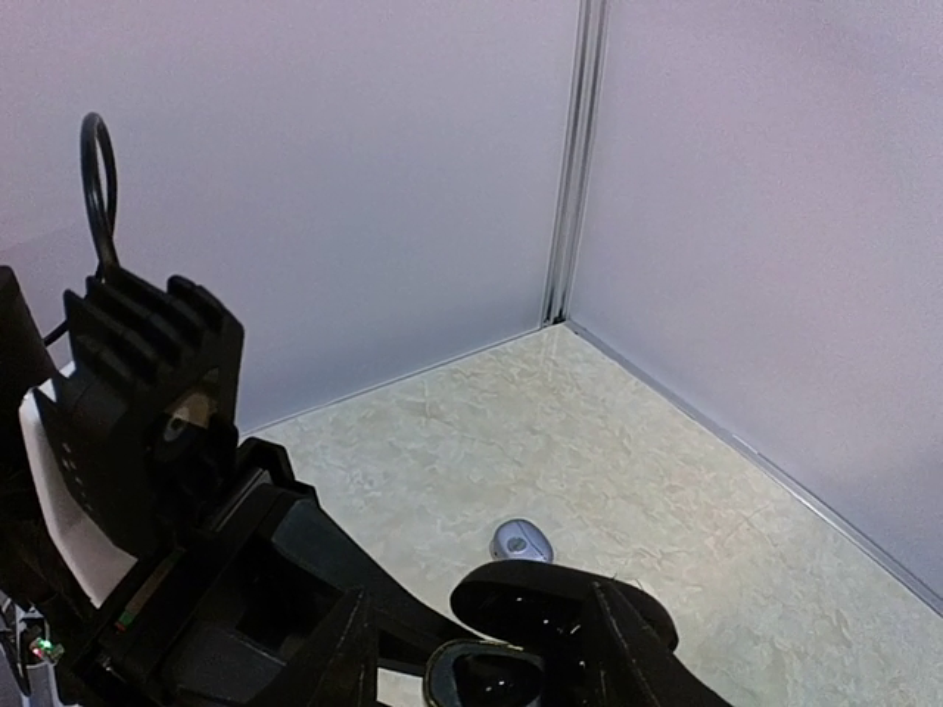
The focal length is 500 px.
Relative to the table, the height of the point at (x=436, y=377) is 0 millimeters.
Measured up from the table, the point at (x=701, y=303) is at 133 millimeters.
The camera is 420 millimeters above the table.
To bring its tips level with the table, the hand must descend 324 millimeters.
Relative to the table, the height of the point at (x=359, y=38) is 425 millimeters.
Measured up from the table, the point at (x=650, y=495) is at 0 millimeters.
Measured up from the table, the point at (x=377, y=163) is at 276 millimeters.
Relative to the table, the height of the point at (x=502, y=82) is 369 millimeters.
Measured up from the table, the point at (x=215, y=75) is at 401 millimeters.
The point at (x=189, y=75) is 405 millimeters above the table.
